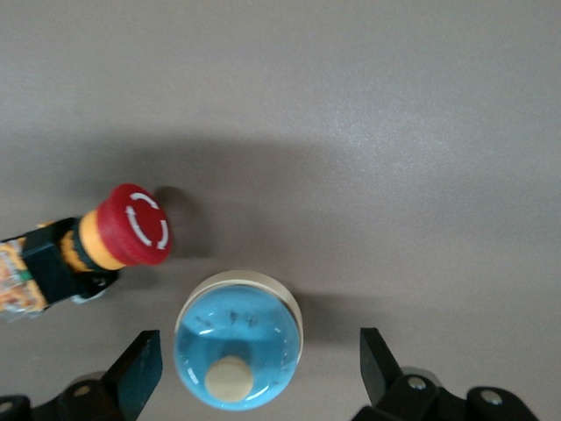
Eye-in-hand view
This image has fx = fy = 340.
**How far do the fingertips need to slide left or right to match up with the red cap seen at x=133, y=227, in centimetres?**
left by 5.2

